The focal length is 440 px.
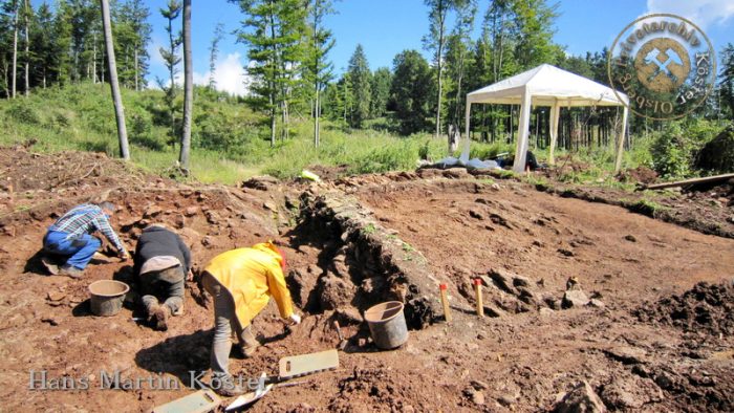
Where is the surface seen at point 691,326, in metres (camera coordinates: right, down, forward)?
(2.68, 0.99, 3.60)

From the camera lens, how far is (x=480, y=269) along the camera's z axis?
4.91 metres

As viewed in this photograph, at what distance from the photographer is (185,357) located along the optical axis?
13.4 feet

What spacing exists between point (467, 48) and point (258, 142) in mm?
14291

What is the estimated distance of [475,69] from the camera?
1201 inches

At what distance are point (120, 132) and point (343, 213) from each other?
32.3ft

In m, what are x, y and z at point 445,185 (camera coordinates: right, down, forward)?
(1.51, -0.42, 8.42)

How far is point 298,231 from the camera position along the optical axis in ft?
21.9

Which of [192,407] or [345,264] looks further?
[345,264]

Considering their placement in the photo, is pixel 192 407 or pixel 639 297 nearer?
pixel 192 407

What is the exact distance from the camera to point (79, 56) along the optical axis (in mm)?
34625

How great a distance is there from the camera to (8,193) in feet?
26.0

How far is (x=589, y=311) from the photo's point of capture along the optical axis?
4195 mm

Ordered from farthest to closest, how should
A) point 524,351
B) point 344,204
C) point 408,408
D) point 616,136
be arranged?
point 616,136, point 344,204, point 524,351, point 408,408

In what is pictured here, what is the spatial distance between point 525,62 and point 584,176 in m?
16.1

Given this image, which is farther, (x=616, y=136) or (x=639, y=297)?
(x=616, y=136)

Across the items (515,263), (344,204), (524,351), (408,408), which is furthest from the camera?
(344,204)

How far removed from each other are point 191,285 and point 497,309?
359cm

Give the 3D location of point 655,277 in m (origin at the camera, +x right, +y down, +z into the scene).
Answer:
(3.29, 0.81, 4.96)

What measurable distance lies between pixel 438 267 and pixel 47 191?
7.72 m

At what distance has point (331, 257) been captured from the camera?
5.40 m

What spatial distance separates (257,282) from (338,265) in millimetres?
1181

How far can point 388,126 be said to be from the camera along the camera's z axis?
155 feet
